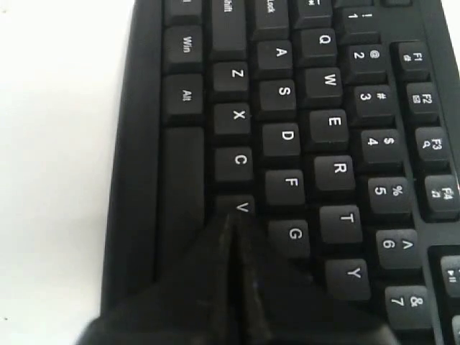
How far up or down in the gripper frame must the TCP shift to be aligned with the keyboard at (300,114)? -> 4.0 centimetres up.
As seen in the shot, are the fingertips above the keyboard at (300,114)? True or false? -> False.
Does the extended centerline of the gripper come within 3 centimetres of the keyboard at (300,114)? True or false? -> False.
